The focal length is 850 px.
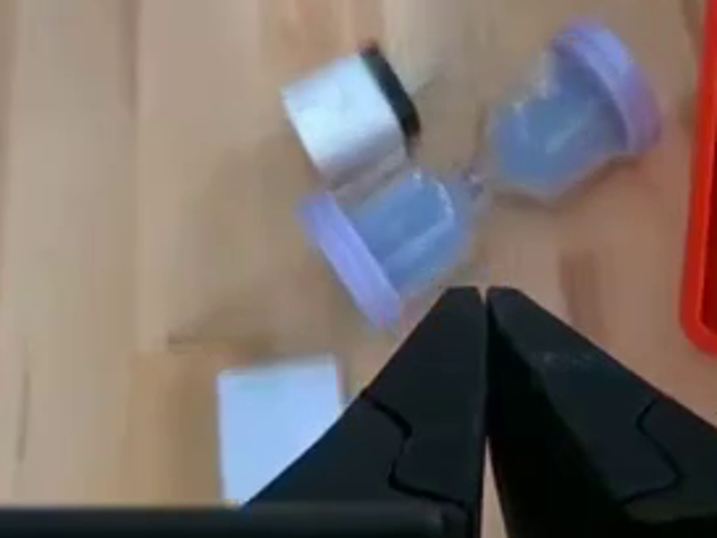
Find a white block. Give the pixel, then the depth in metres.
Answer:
(277, 421), 0.240 metres

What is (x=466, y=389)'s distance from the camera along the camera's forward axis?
3.05 inches

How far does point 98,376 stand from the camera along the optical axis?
0.270 metres

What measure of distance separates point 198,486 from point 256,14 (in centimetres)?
15.6

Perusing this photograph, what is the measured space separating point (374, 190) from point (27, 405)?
124 millimetres

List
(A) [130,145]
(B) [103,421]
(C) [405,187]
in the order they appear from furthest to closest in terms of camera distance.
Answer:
(A) [130,145] → (B) [103,421] → (C) [405,187]

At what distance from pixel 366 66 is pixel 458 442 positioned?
0.195 meters

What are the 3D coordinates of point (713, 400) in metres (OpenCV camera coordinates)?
(0.100, 0.037, 0.238)

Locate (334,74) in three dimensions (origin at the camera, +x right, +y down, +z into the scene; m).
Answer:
(-0.007, -0.058, 0.252)

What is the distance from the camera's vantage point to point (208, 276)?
0.272 m

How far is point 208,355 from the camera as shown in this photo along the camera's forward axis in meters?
0.266

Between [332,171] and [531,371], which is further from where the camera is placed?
[332,171]

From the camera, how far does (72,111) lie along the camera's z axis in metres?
0.296

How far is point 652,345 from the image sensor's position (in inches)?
9.64

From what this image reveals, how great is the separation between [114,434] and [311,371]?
0.066 m

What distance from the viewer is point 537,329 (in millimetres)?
91

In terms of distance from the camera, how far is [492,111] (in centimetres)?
27.1

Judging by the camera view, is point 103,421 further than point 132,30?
No
